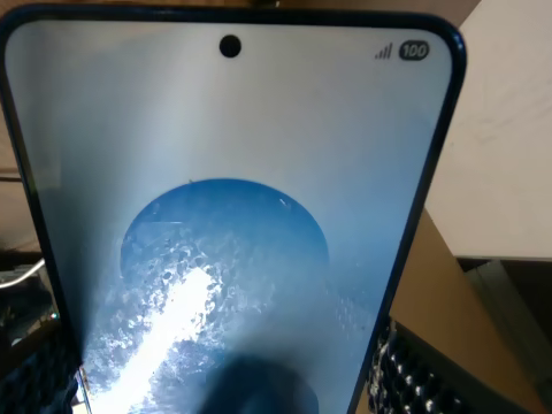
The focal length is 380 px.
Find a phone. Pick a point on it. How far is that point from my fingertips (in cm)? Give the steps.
Where the fingertips would meet: pixel (223, 339), depth ≈ 9.5 cm
Phone: pixel (228, 132), depth ≈ 6.6 cm
Forward = object depth - fingertip depth = 6.6 - 9.5 = -2.9 cm
Right of the fingertips ≈ 0.1 cm
Down from the fingertips ≈ -4.7 cm
Total distance = √(forward² + right² + down²) = √((-2.9)² + 0.1² + (-4.7)²) = 5.5 cm
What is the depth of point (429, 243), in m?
0.872
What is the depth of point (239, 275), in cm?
7.8
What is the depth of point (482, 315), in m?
0.818
